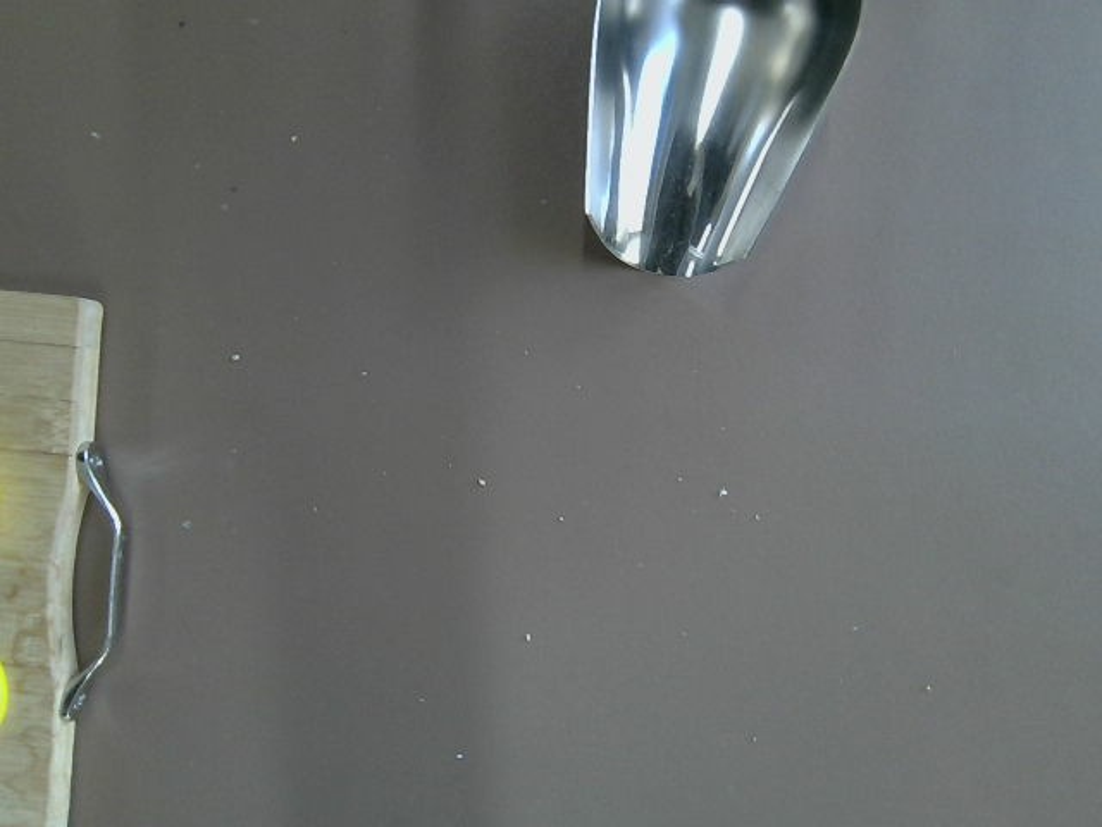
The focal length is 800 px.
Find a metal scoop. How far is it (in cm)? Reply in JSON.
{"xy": [710, 90], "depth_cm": 31.1}
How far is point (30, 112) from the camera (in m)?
0.339
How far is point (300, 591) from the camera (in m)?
0.342
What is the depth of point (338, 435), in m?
0.340
